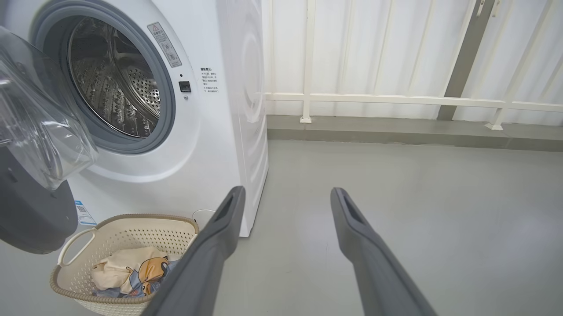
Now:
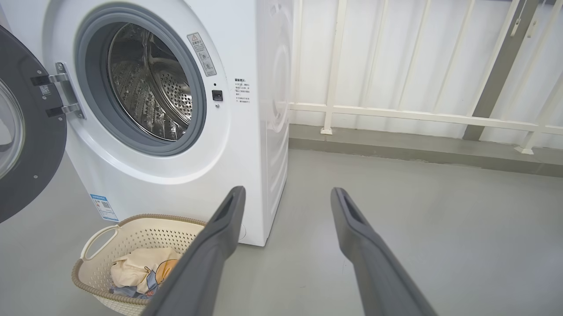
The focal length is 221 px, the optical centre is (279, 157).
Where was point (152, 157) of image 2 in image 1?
[125, 155]
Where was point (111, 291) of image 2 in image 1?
[94, 294]
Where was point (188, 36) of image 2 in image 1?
[148, 26]
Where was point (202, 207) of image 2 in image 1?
[181, 202]
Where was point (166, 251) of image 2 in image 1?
[149, 250]
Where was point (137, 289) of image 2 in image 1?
[121, 290]
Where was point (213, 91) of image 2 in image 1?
[180, 82]
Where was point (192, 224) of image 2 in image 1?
[174, 220]
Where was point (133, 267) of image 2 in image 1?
[114, 269]
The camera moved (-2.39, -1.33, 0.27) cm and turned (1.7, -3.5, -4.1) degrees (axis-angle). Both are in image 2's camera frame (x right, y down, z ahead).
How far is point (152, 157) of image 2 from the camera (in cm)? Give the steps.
Match in image 1: (125, 155)
Lens distortion: small
Corrected for the turn = (125, 155) rotated by (-1.7, 3.5, 4.1) degrees = (145, 151)
Parallax in x = 145 - 152 = -7 px, too small to triangulate
Estimated depth ≈ 56.6 cm
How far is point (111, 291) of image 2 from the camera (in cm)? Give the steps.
Match in image 1: (94, 294)
Lens distortion: too large to triangulate
Estimated depth ≈ 48.5 cm
